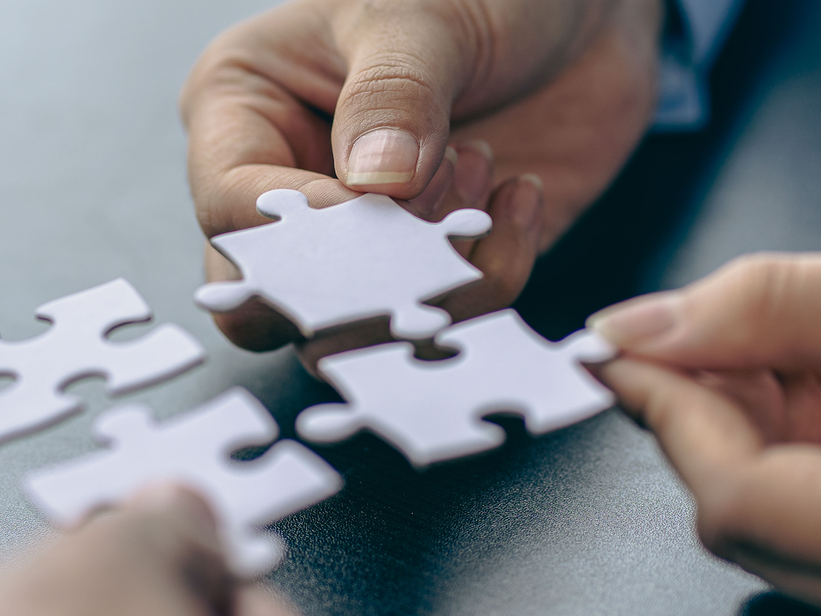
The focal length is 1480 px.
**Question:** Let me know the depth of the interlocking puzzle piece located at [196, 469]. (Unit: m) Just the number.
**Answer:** 0.279

